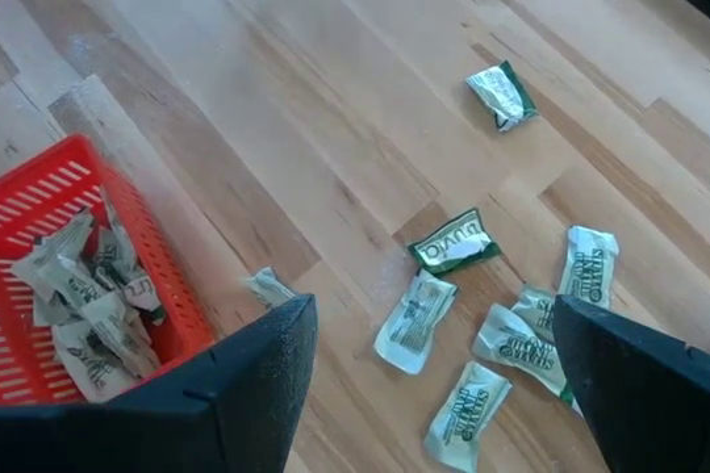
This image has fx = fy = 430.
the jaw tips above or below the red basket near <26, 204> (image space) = below
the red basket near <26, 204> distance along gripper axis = 6.3 inches
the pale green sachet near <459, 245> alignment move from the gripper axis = right: 1.1 inches, down: 1.8 inches
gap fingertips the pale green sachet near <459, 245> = 6.6 inches
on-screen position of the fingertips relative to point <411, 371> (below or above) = above
